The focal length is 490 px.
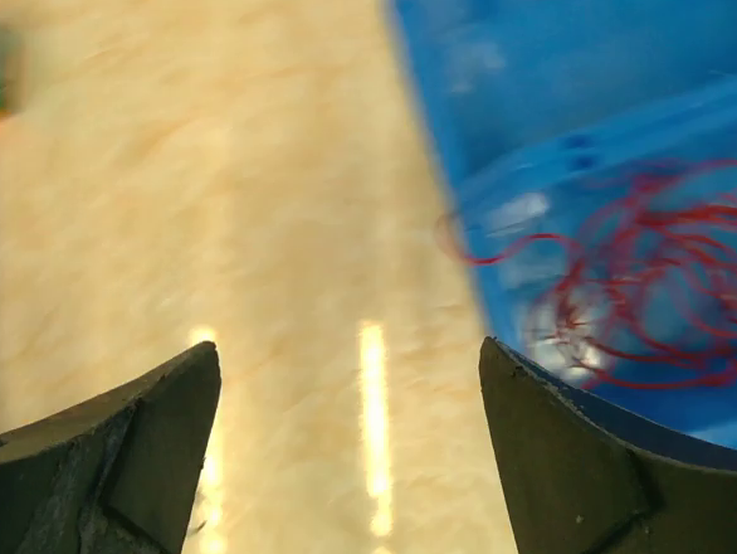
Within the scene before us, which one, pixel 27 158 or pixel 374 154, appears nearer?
pixel 374 154

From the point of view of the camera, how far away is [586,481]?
8.1cm

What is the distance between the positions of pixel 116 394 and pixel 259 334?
291 millimetres

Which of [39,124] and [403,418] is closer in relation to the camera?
[403,418]

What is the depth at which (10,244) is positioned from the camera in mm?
432

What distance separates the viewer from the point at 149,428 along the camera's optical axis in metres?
0.094

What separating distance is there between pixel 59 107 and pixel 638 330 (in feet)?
1.645

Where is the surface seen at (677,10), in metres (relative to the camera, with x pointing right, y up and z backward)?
(0.212, 0.182, -0.339)

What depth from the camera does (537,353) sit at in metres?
0.343

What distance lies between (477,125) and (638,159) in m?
0.142

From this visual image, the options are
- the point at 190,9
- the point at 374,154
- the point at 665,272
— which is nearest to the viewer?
the point at 665,272

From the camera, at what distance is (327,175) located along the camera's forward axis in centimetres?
38.1

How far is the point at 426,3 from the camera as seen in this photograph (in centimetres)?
32.2

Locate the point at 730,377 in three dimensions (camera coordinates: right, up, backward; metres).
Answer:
(0.226, -0.062, -0.306)

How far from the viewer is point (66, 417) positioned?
0.087 metres

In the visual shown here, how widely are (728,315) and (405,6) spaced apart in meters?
0.292

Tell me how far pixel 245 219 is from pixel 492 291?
0.203m

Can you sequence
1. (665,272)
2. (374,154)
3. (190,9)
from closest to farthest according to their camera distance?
(665,272) < (374,154) < (190,9)

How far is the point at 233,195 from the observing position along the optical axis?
0.395m

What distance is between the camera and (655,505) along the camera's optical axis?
63 mm

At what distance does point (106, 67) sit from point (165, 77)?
0.195 ft

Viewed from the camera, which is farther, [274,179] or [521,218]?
[274,179]

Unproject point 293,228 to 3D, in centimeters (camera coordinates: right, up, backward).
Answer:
(-5.8, 3.8, -38.4)
